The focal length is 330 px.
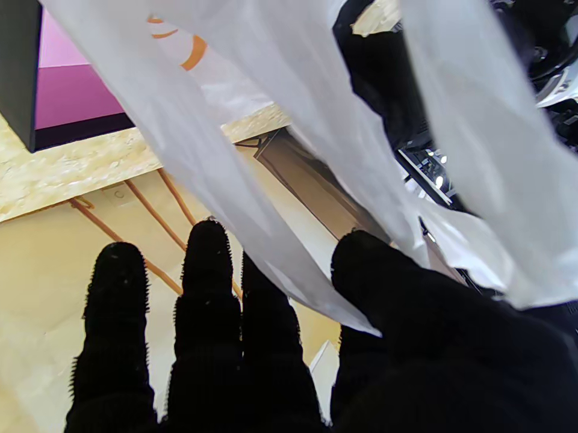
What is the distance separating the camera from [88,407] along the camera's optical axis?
0.274ft

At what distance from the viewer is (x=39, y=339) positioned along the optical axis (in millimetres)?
369

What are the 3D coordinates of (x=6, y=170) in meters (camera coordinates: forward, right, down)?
(0.343, -0.291, -0.048)

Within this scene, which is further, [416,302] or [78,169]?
[78,169]

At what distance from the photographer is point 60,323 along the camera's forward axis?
39.3cm

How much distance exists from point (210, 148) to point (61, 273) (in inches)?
17.48

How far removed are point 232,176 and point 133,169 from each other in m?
0.496

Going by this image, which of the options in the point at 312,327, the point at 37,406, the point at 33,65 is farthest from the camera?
the point at 312,327

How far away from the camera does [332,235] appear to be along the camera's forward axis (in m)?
0.748

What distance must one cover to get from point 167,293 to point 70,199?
0.200 m

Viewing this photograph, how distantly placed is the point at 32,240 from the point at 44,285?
66 mm

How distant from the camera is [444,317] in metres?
0.061

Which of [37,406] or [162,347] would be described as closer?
[37,406]

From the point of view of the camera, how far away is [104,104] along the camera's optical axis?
0.276 m

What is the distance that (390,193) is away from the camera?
9.3 centimetres

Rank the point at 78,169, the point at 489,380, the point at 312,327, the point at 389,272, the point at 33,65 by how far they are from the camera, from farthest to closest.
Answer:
the point at 312,327
the point at 78,169
the point at 33,65
the point at 389,272
the point at 489,380

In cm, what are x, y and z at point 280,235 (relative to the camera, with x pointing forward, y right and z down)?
(9.3, -0.2, 0.5)

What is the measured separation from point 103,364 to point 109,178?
0.472 metres

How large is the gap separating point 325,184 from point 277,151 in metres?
0.152

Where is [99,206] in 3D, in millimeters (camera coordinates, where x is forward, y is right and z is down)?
(520, -295, -15)

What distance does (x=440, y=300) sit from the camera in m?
0.064

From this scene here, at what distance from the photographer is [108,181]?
505mm

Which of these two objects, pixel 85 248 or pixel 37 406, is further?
pixel 85 248
